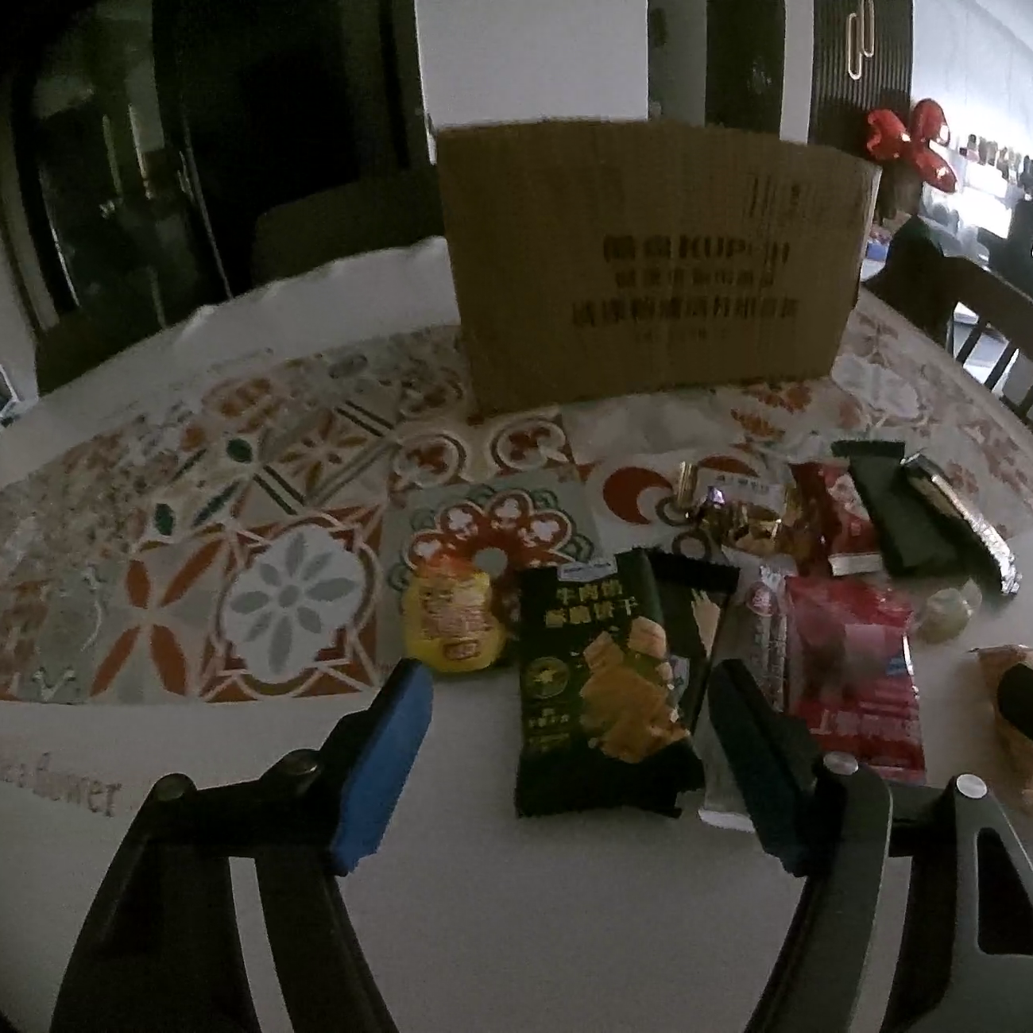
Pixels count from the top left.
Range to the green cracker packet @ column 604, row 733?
5.1 inches
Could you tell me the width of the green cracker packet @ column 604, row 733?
1.8 inches
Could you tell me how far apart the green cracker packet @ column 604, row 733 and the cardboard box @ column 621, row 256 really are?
7.8 inches
